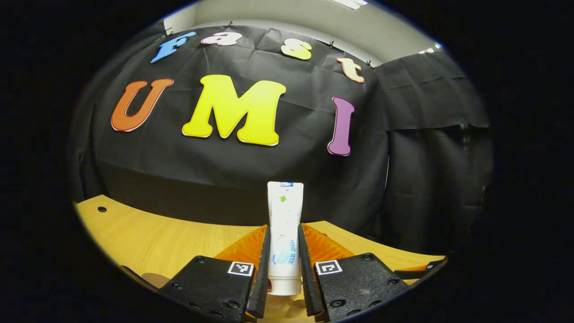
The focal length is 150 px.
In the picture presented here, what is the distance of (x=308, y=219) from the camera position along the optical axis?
1.855ft

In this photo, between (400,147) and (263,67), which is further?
(400,147)

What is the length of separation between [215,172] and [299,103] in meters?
0.43

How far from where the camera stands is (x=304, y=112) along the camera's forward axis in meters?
0.54

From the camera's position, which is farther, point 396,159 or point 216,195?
point 396,159

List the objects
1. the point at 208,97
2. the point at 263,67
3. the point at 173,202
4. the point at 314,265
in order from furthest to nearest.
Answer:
the point at 263,67 > the point at 208,97 > the point at 173,202 > the point at 314,265

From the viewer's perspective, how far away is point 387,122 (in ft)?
2.32

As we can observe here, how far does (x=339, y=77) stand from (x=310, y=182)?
66.2 cm

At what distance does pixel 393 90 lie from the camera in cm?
61.6

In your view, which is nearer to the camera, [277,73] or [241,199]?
[241,199]

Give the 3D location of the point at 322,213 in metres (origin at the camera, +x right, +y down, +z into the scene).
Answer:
(0.167, 0.249, 0.590)

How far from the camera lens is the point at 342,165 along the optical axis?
61.3cm

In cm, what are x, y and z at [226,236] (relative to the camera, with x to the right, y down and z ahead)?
(-17.9, 25.0, 36.1)

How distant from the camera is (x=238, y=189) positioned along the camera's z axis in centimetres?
44.3

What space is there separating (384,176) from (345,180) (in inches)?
12.58

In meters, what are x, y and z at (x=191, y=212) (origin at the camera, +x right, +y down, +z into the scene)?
(-0.307, 0.181, 0.375)

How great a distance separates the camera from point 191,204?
377 millimetres

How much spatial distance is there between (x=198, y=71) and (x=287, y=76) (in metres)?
0.39

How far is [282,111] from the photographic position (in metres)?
0.51

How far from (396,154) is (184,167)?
1.01 m

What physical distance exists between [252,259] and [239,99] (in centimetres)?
52.7

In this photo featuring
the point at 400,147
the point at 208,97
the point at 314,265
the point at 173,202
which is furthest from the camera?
the point at 400,147

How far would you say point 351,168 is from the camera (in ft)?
2.07
